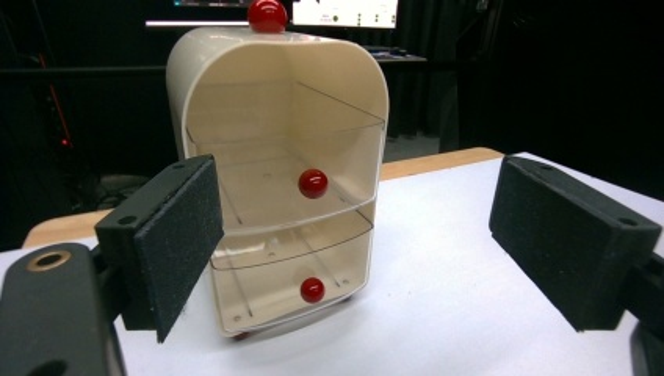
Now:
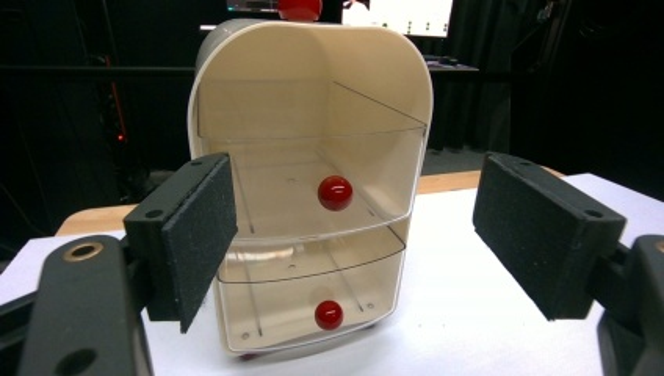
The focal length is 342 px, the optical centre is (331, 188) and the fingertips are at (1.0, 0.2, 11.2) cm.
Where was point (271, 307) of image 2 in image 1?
[257, 292]
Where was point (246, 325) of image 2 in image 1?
[237, 308]
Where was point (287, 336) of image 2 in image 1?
[275, 314]
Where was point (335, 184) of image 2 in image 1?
[313, 175]
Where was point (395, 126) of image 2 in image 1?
[357, 122]
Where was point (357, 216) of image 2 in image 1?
[329, 203]
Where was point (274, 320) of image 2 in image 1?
[261, 302]
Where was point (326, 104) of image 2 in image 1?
[291, 102]
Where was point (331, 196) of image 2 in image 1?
[310, 186]
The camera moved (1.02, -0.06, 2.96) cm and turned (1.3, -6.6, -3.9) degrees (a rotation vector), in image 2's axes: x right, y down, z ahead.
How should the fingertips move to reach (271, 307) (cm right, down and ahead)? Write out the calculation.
Same point in image 1: (257, 292)
Lens distortion: small
Corrected for the turn = (257, 292) rotated by (-1.3, 6.6, 3.9) degrees = (290, 295)
Shift in x = 290 - 271 = 19 px
Pixels from centre = 290 - 331 = -41 px
Depth = (focal length · move right - pixels from centre · move ahead) / shift = (342 · 1.02 - (-41) · 2.96) / 19 = (348.84 - (-121.36)) / 19 = 470.2 / 19 = 24.7 cm
Right of the camera = (x - centre x) · depth / focal length = (271 - 331) · 24.7 / 342 = -4.3 cm
Down from the camera = (y - centre y) · depth / focal length = (307 - 188) · 24.7 / 342 = 8.6 cm
Offset = (right, down, depth) - fingertips = (-4.3, 8.6, 24.7) - (1.0, 0.2, 11.2) = (-5.3, 8.4, 13.5) cm
Between the fingers? no
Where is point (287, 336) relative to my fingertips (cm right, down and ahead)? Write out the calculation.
Same point in image 1: (275, 314)
Lens distortion: small
Corrected for the turn = (275, 314) rotated by (-1.3, 6.6, 3.9) degrees = (306, 318)
Shift in x = 306 - 287 = 19 px
Pixels from centre = 306 - 331 = -25 px
Depth = (focal length · move right - pixels from centre · move ahead) / shift = (342 · 1.02 - (-25) · 2.96) / 19 = (348.84 - (-74)) / 19 = 422.84 / 19 = 22.3 cm
Right of the camera = (x - centre x) · depth / focal length = (287 - 331) · 22.3 / 342 = -2.9 cm
Down from the camera = (y - centre y) · depth / focal length = (336 - 188) · 22.3 / 342 = 9.7 cm
Offset = (right, down, depth) - fingertips = (-2.9, 9.7, 22.3) - (1.0, 0.2, 11.2) = (-3.9, 9.5, 11.1) cm
Between the fingers? no
